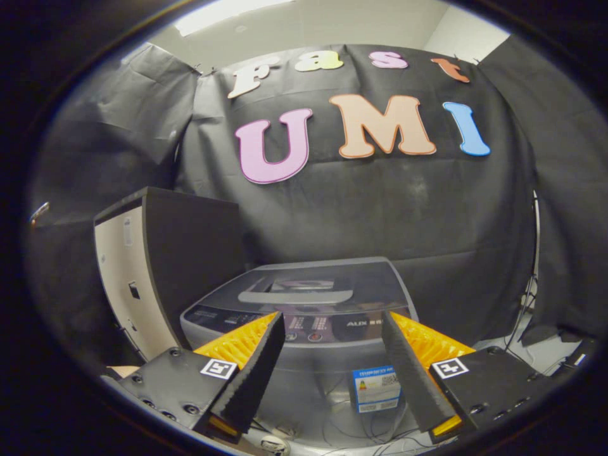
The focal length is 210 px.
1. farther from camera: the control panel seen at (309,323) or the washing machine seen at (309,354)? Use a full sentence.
Comparing the washing machine seen at (309,354) and the control panel seen at (309,323), the more distant object is the control panel.
